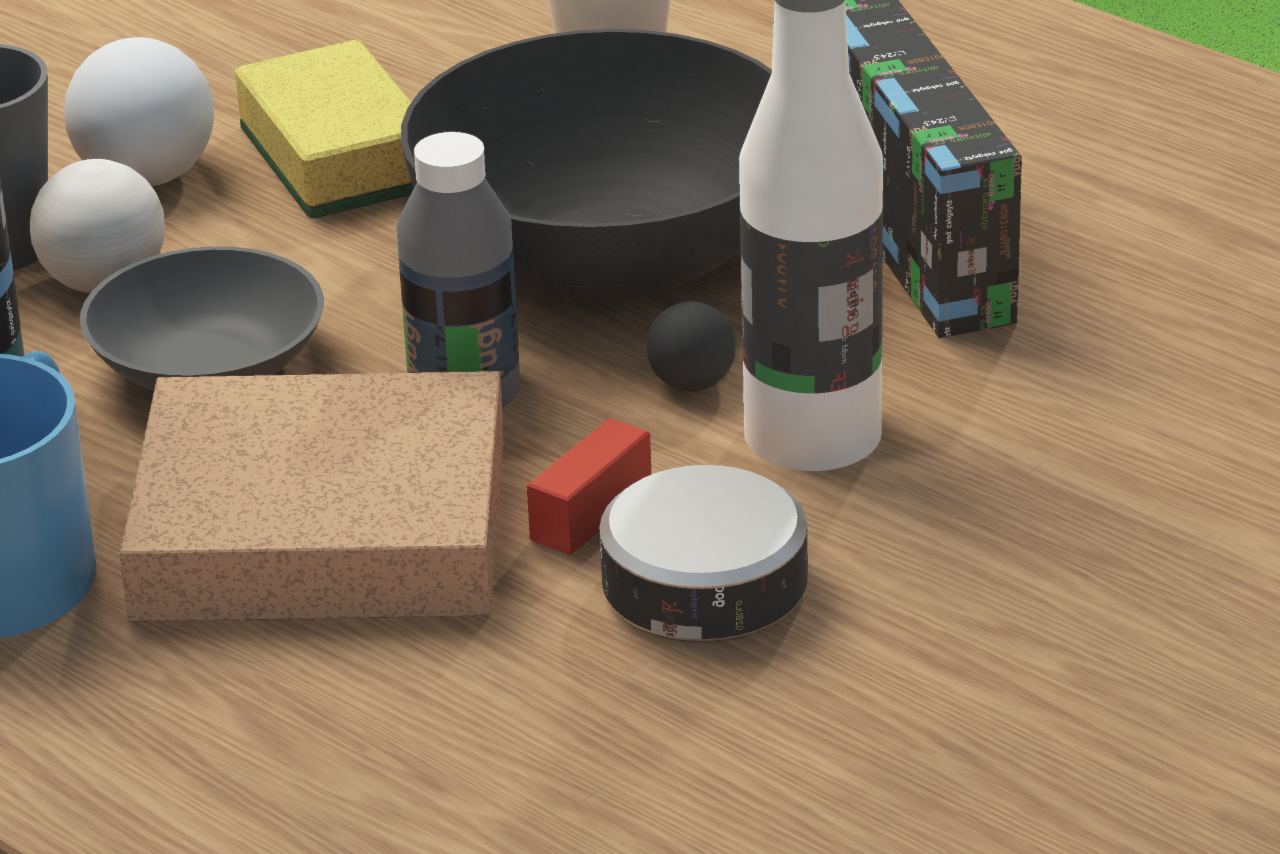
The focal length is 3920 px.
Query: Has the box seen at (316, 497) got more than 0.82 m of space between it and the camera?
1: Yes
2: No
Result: 1: Yes
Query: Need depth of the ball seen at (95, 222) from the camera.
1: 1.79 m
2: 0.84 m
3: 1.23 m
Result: 1: 1.79 m
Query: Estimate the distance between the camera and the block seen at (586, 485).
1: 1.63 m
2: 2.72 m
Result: 1: 1.63 m
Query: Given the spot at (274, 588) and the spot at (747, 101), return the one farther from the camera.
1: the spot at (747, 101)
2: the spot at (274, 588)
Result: 1: the spot at (747, 101)
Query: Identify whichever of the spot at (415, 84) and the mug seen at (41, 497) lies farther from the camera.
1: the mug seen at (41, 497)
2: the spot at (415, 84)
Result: 2: the spot at (415, 84)
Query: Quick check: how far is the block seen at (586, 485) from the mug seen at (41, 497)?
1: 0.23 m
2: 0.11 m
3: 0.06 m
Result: 1: 0.23 m
